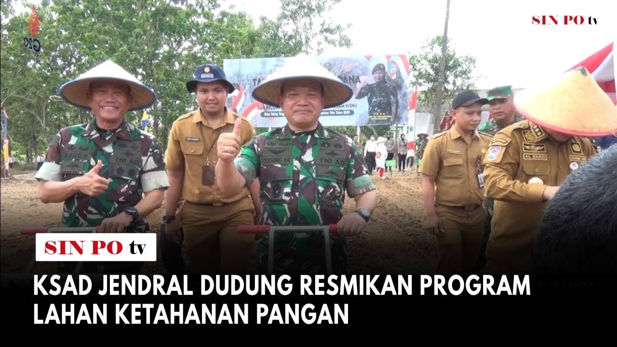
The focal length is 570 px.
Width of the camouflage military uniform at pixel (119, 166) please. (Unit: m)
0.59m
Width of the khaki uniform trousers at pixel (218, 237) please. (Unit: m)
0.42m
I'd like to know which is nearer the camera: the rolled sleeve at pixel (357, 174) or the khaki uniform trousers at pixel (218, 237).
the rolled sleeve
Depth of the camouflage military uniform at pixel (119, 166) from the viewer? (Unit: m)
2.72m
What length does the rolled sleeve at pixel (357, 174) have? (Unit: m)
0.24m
